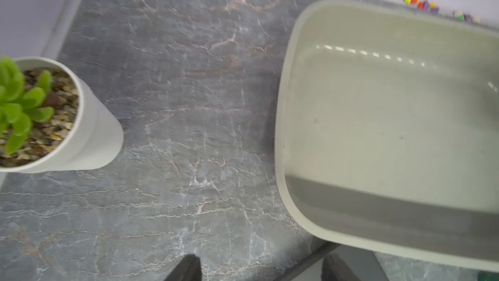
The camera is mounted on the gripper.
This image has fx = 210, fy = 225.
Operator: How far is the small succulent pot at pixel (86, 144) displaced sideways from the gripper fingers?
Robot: Left: 6.0 inches
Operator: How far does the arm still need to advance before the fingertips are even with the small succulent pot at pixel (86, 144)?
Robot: 4.1 inches
